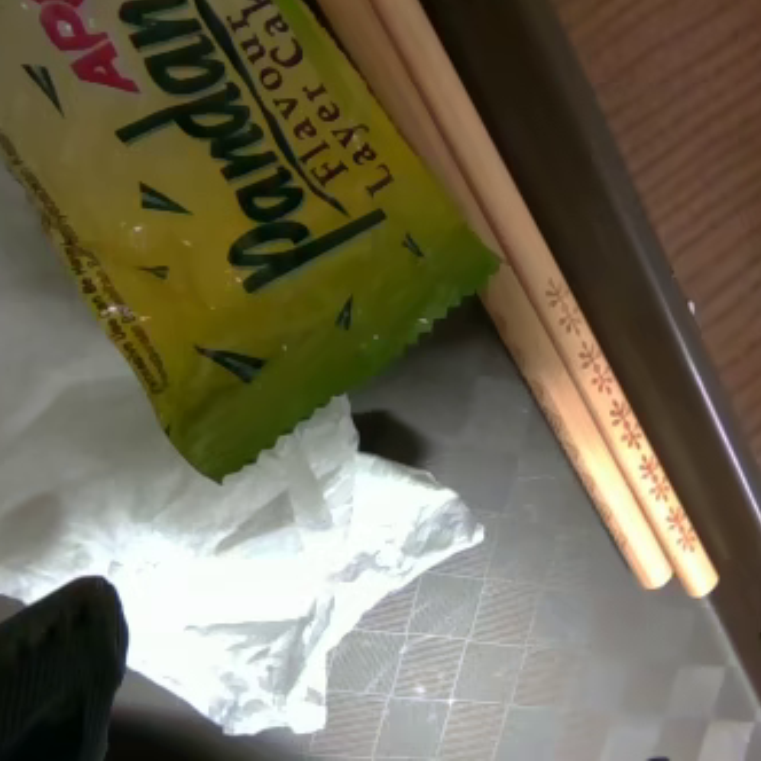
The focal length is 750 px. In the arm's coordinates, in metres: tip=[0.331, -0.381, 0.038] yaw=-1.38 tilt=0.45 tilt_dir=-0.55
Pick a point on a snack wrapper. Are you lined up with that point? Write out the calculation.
Snack wrapper: pixel (191, 189)
Where the gripper would land: (391, 535)
Offset right in the image ≈ -0.029 m
Offset up in the image ≈ 0.054 m
Image right, in the arm's axes = (cos(yaw), sin(yaw)) = (cos(-1.38), sin(-1.38)) = (0.190, -0.982)
Image up, in the arm's axes = (-sin(yaw), cos(yaw)) = (0.982, 0.190)
Move = offset right * image right + offset up * image up = -0.029 * (0.190, -0.982) + 0.054 * (0.982, 0.190) = (0.048, 0.039) m
Target = tip + move = (0.331, -0.381) + (0.048, 0.039) = (0.379, -0.342) m
Distance to move = sqrt(0.048^2 + 0.039^2) = 0.062 m
Lined up (within 0.02 m)? 0.062 >= 0.02, so no
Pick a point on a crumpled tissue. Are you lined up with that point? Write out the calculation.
Crumpled tissue: pixel (239, 578)
Where the gripper would land: (391, 535)
Offset right in the image ≈ -0.024 m
Offset up in the image ≈ -0.003 m
Image right, in the arm's axes = (cos(yaw), sin(yaw)) = (cos(-1.38), sin(-1.38)) = (0.190, -0.982)
Image up, in the arm's axes = (-sin(yaw), cos(yaw)) = (0.982, 0.190)
Move = offset right * image right + offset up * image up = -0.024 * (0.190, -0.982) + (-0.003) * (0.982, 0.190) = (-0.008, 0.023) m
Target = tip + move = (0.331, -0.381) + (-0.008, 0.023) = (0.323, -0.358) m
Distance to move = sqrt((-0.008)^2 + 0.023^2) = 0.024 m
Lined up (within 0.02 m)? 0.024 >= 0.02, so no
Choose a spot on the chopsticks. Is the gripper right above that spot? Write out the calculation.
Chopsticks: pixel (560, 372)
Where the gripper would land: (391, 535)
Offset right in the image ≈ 0.031 m
Offset up in the image ≈ 0.026 m
Image right, in the arm's axes = (cos(yaw), sin(yaw)) = (cos(-1.38), sin(-1.38)) = (0.190, -0.982)
Image up, in the arm's axes = (-sin(yaw), cos(yaw)) = (0.982, 0.190)
Move = offset right * image right + offset up * image up = 0.031 * (0.190, -0.982) + 0.026 * (0.982, 0.190) = (0.031, -0.026) m
Target = tip + move = (0.331, -0.381) + (0.031, -0.026) = (0.362, -0.407) m
Distance to move = sqrt(0.031^2 + (-0.026)^2) = 0.040 m
Lined up (within 0.02 m)? 0.040 >= 0.02, so no
